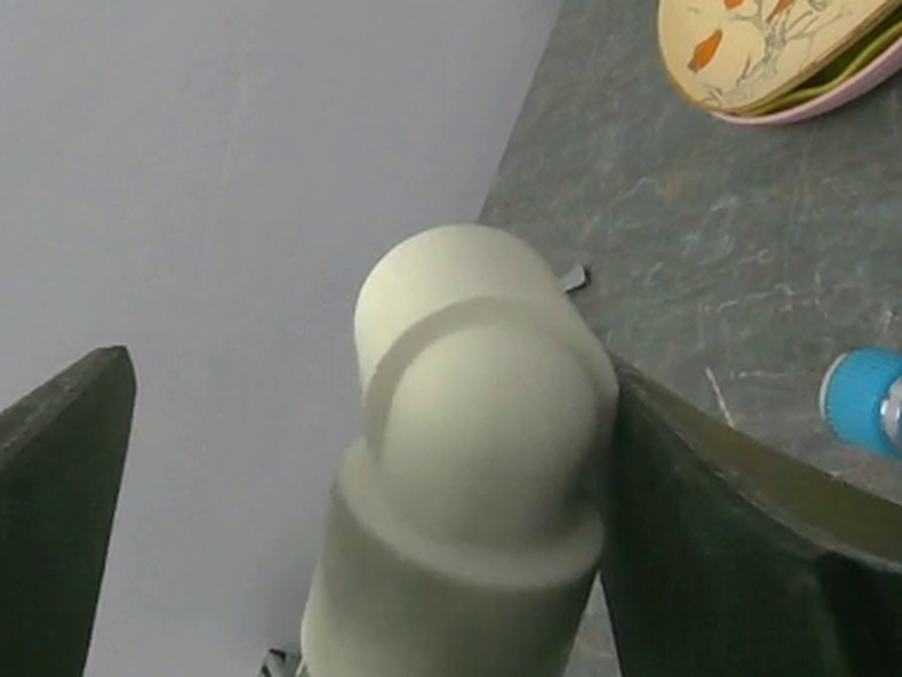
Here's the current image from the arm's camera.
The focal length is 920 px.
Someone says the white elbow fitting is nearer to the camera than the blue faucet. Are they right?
Yes.
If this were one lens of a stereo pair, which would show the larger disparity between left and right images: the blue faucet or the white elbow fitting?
The white elbow fitting.
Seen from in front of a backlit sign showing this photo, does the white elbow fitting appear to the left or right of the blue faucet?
Left.
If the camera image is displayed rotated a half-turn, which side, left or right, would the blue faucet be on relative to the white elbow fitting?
Left.
